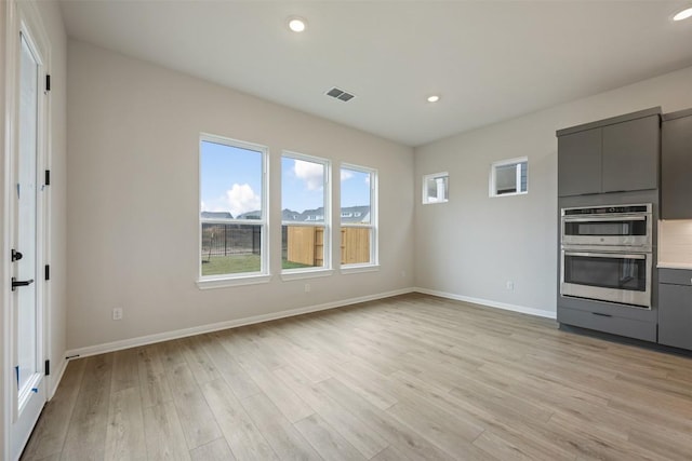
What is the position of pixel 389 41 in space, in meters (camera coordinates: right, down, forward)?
(0.42, -1.80, 2.75)

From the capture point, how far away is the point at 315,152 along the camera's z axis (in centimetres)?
449

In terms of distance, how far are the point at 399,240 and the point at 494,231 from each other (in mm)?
1710

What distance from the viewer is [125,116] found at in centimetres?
298

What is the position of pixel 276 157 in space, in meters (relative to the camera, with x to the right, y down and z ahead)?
(-0.98, -1.04, 4.07)

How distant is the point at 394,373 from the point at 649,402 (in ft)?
5.91

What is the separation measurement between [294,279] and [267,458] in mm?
2761

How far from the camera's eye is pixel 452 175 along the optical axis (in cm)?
532

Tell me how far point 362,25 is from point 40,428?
12.2 ft

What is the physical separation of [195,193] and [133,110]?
3.31 feet

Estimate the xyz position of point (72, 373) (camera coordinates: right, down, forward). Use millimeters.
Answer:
(-2298, 1201, 2432)

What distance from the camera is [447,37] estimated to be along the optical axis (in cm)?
268

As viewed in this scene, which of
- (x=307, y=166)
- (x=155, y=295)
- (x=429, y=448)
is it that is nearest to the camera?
(x=429, y=448)

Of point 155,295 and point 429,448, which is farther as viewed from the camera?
point 155,295

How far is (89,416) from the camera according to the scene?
1882mm

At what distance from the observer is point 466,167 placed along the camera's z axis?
511cm

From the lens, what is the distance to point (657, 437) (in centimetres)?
170

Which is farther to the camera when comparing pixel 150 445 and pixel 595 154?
pixel 595 154

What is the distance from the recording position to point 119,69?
295cm

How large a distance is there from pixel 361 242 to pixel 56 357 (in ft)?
13.2

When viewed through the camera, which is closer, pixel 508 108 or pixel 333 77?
pixel 333 77

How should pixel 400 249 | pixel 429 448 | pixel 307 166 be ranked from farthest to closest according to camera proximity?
pixel 400 249
pixel 307 166
pixel 429 448

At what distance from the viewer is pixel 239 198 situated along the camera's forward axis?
385 centimetres
